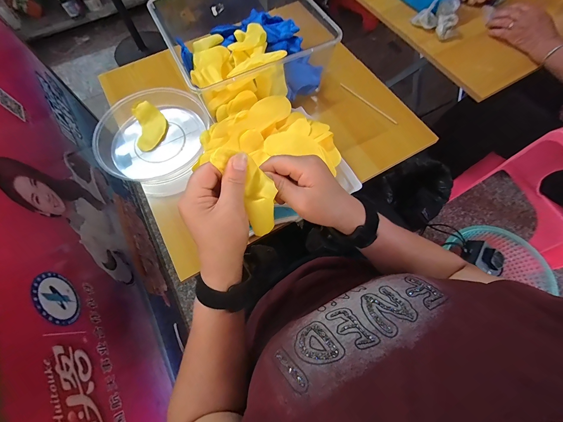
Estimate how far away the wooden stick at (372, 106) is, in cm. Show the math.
Opposite edges: (339, 83), (397, 124)
Physical size ≈ 16.8 cm
Apparent size = √((397 - 339)² + (124 - 83)²) = 71 px
Focal length ≈ 260 px
Distance from the camera = focal length × physical size / apparent size = 260 × 16.8 / 71 = 61.5 cm
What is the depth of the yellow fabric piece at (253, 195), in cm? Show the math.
Opposite edges: (220, 147), (272, 230)
Physical size ≈ 10.5 cm
Apparent size = √((272 - 220)² + (230 - 147)²) = 98 px
Distance from the camera = focal length × physical size / apparent size = 260 × 10.5 / 98 = 27.9 cm
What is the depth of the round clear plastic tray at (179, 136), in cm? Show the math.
Opposite edges: (95, 127), (208, 127)
Physical size ≈ 24.9 cm
Apparent size = 208 - 95 = 113 px
Distance from the camera = focal length × physical size / apparent size = 260 × 24.9 / 113 = 57.3 cm
